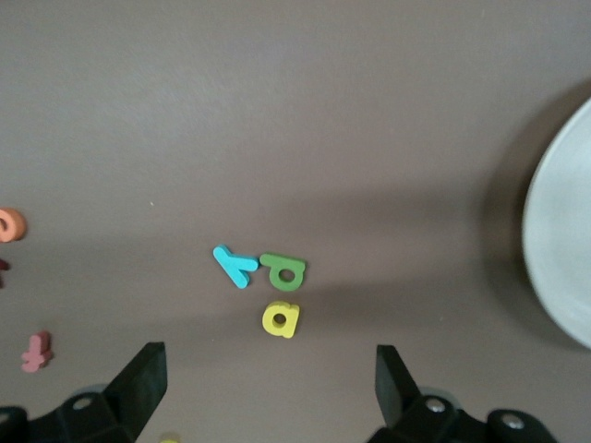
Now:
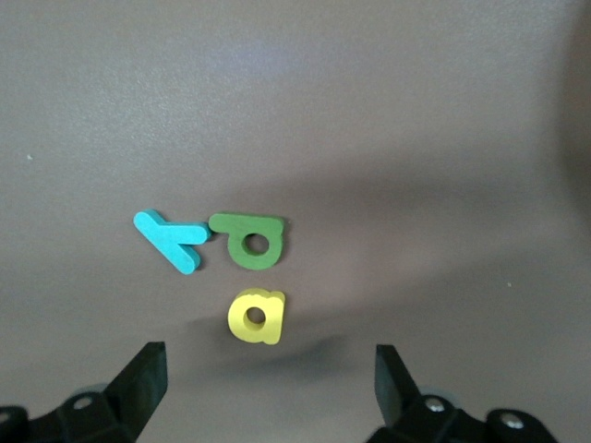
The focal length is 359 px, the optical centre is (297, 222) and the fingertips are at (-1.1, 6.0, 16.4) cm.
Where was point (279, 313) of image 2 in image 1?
[295, 319]
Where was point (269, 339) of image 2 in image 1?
[286, 334]
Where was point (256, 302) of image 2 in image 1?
[281, 310]
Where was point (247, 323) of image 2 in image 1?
[273, 323]
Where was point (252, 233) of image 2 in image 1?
[285, 268]
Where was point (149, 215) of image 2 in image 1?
[222, 249]
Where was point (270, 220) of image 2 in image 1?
[297, 262]
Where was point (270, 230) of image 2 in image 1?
[296, 268]
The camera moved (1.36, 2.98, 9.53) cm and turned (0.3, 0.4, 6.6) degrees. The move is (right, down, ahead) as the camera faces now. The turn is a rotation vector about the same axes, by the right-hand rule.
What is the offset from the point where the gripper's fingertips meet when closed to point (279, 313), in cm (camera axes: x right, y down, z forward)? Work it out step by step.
Match in image 1: (295, 319)
Lens distortion: small
With the camera's turn undone = (295, 319) rotated by (-0.3, -0.4, -6.6) degrees = (304, 321)
Shift in x = 304 - 279 = 25 px
Pixels from centre = 304 - 297 = 7 px
Depth = (focal length × move right - pixels from centre × move ahead) / shift = (359 × 1.36 - 7 × 9.53) / 25 = (488.24 - 66.71) / 25 = 421.53 / 25 = 16.9 cm
Right of the camera = (x - centre x) × depth / focal length = (279 - 297) × 16.9 / 359 = -0.8 cm
Down from the camera = (y - centre y) × depth / focal length = (313 - 222) × 16.9 / 359 = 4.3 cm
Offset = (right, down, depth) - fingertips = (-0.8, 4.3, 16.9) - (-1.1, 6.0, 16.4) = (0.3, -1.7, 0.5) cm
If I closed now, would that point be between the fingertips? maybe
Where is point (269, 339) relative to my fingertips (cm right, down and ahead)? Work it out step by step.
Match in image 1: (286, 334)
Lens distortion: small
With the camera's turn undone = (286, 334) rotated by (-0.3, -0.4, -6.6) degrees = (297, 337)
Shift in x = 297 - 269 = 28 px
Pixels from centre = 297 - 297 = 0 px
Depth = (focal length × move right - pixels from centre × move ahead) / shift = (359 × 1.36 - 0 × 9.53) / 28 = (488.24 - 0) / 28 = 488.24 / 28 = 17.4 cm
Right of the camera = (x - centre x) × depth / focal length = (269 - 297) × 17.4 / 359 = -1.4 cm
Down from the camera = (y - centre y) × depth / focal length = (339 - 222) × 17.4 / 359 = 5.7 cm
Offset = (right, down, depth) - fingertips = (-1.4, 5.7, 17.4) - (-1.1, 6.0, 16.4) = (-0.3, -0.3, 1.0) cm
If I closed now, would that point be between the fingertips? maybe
